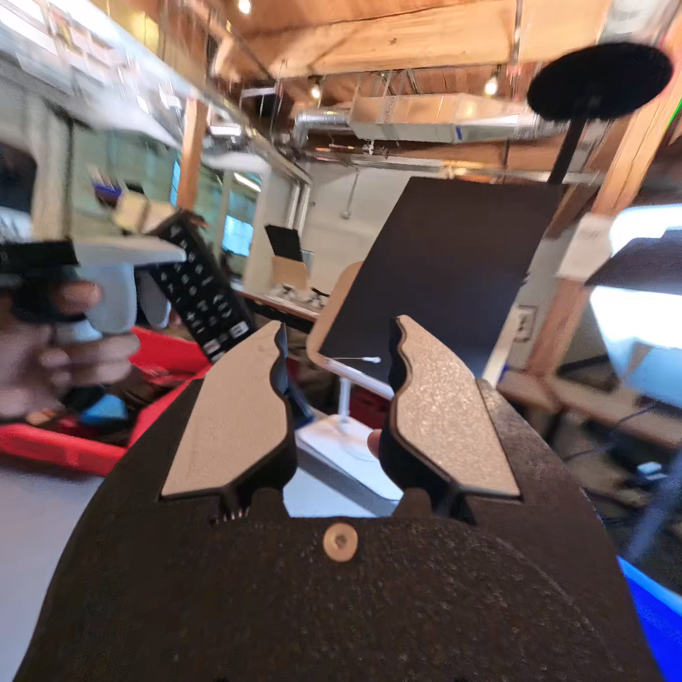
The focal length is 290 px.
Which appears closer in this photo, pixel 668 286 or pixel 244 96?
pixel 668 286

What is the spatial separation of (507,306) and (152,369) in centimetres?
67.4

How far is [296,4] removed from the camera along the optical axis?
2863 mm

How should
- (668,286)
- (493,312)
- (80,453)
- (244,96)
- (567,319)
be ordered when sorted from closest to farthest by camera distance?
(668,286)
(80,453)
(493,312)
(567,319)
(244,96)

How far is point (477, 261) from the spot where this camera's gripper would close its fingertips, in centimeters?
45.4

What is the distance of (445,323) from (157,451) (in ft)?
1.57

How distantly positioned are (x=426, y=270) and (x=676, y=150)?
4.81 meters

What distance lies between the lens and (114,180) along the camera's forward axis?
3338 mm

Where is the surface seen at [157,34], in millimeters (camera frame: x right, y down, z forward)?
(-1857, -3101, 2897)

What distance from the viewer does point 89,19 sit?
2.60m

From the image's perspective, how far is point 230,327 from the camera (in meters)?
0.19

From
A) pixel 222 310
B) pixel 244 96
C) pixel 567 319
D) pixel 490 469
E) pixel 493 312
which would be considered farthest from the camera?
pixel 244 96

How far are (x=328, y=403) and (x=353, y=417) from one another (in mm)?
460

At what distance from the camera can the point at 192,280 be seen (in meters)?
0.19

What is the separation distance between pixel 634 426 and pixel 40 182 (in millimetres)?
7559

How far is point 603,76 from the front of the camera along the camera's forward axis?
0.94 meters

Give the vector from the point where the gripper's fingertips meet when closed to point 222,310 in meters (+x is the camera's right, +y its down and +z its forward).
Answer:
(-0.078, -0.012, 0.046)

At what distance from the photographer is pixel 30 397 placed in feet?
0.64

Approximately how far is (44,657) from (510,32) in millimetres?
3560

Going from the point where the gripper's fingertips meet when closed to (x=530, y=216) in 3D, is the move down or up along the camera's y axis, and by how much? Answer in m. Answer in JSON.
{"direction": "up", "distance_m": 0.208}

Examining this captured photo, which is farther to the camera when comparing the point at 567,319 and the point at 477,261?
the point at 567,319

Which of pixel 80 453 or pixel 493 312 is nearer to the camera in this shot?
pixel 80 453

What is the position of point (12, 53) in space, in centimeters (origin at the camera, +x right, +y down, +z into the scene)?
(-426.3, -373.6, 371.8)

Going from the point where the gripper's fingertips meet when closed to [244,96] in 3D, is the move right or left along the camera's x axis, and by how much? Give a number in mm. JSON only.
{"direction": "left", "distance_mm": 1270}

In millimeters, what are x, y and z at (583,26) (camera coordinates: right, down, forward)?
(1671, -2170, 1972)

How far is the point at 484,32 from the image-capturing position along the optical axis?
2319 millimetres

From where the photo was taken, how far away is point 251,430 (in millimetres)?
74
